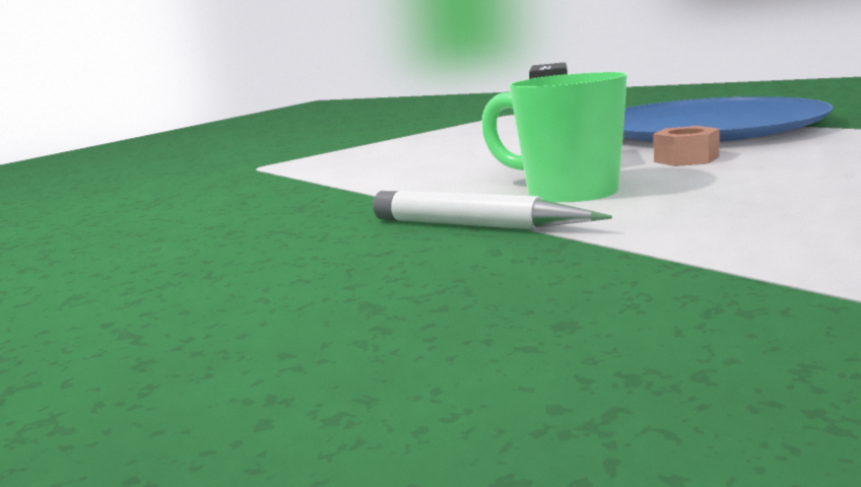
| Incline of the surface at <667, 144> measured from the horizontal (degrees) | 90 deg |
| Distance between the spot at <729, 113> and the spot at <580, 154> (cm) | 32.2 cm |
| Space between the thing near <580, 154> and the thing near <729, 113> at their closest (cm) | 10.1 cm |
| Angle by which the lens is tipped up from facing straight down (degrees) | 74 deg |
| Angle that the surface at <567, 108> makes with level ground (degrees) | 85 deg |
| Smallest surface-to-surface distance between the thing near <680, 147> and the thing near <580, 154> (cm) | 5.8 cm |
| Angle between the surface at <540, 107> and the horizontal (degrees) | 85 deg |
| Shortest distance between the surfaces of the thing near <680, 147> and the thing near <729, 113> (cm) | 1.0 cm |
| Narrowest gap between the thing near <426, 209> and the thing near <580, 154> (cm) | 4.5 cm |
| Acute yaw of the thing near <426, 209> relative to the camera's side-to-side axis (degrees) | 33 deg |
